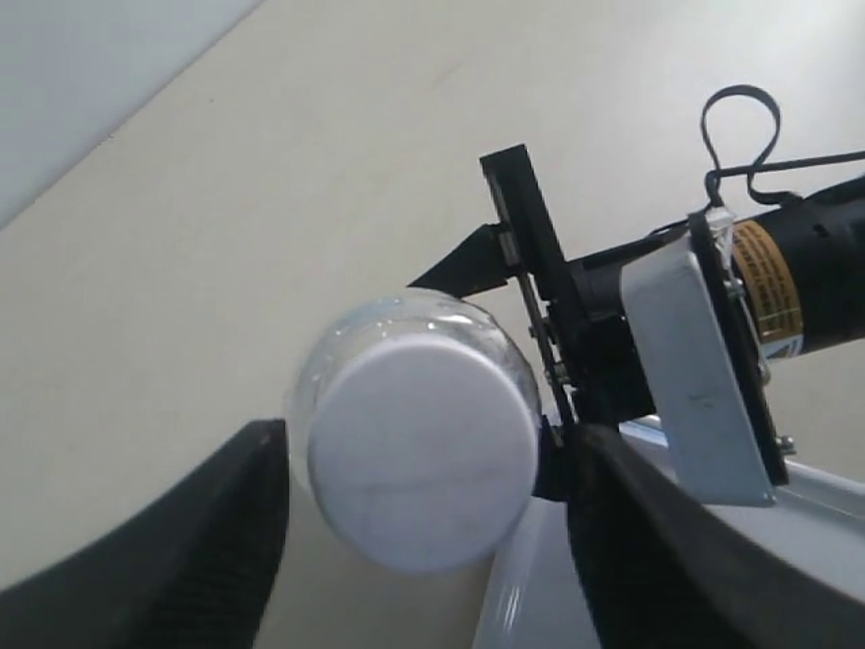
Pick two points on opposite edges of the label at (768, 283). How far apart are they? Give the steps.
Physical span: about 5.1 cm
Edges: (749, 221), (791, 357)
Apparent span = sqrt((791 - 749)^2 + (357 - 221)^2) = 142 px
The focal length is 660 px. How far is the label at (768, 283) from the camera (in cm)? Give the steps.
Depth = focal length * physical span / apparent span = 660 * 5.1 / 142 = 23.7 cm
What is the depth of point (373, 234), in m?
0.39
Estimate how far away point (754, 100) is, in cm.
45.4
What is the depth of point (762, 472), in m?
0.17
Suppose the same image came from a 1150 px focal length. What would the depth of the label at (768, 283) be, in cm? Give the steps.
Depth = focal length * physical span / apparent span = 1150 * 5.1 / 142 = 41.3 cm
